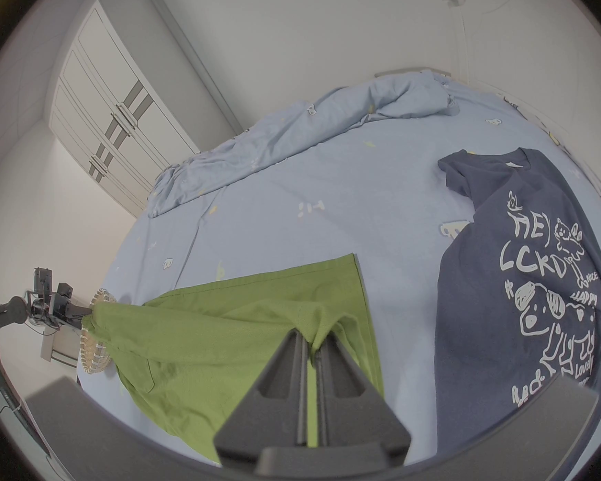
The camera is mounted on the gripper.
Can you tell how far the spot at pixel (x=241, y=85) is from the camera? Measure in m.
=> ~1.048 m
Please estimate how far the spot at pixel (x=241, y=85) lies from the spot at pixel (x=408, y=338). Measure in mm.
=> ~1654 mm
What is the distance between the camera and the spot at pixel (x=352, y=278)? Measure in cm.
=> ~20.3 cm
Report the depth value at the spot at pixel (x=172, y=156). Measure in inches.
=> ~41.7 in
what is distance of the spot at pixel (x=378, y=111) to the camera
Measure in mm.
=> ~422 mm
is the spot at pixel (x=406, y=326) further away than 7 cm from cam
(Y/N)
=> Y
